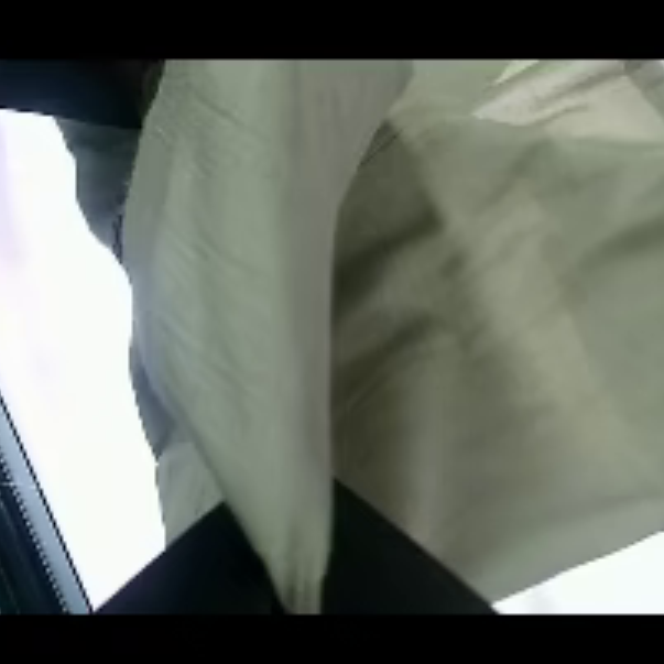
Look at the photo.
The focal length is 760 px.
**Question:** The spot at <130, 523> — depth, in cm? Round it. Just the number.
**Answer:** 40

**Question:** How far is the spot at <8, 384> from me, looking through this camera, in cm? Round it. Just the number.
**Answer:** 42

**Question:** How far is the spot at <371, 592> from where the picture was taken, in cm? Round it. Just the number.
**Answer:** 10

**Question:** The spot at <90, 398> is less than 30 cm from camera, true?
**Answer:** No

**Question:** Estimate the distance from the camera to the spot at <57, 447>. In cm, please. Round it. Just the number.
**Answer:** 41

